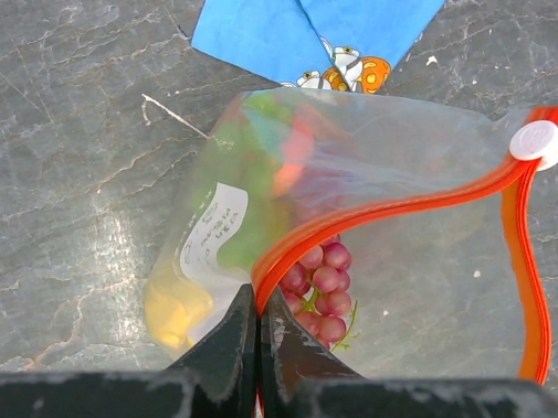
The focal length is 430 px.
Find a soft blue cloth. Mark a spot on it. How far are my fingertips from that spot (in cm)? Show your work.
Where the fingertips would meet: pixel (259, 293), depth ≈ 14.9 cm
Soft blue cloth: pixel (287, 28), depth ≈ 35.9 cm
Forward = object depth − fingertip depth = 35.9 − 14.9 = 21.0 cm
Right of the fingertips ≈ 2.0 cm
Down from the fingertips ≈ -19.5 cm
Straight-line distance = √(forward² + right² + down²) = √(21.0² + 2.0² + (-19.5)²) = 28.7 cm
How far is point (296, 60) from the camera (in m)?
0.364
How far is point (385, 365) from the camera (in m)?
0.403
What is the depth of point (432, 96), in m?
0.387
